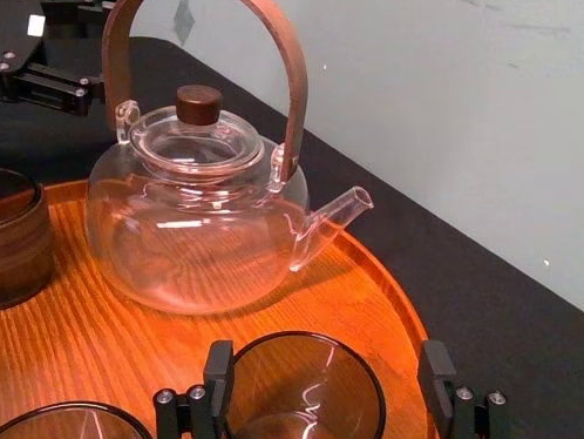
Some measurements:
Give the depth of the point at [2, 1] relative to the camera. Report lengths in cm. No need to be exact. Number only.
30
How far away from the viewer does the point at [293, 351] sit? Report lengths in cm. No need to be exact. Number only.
20
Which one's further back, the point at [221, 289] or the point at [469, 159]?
point at [469, 159]
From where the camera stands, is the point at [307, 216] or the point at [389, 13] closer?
point at [307, 216]
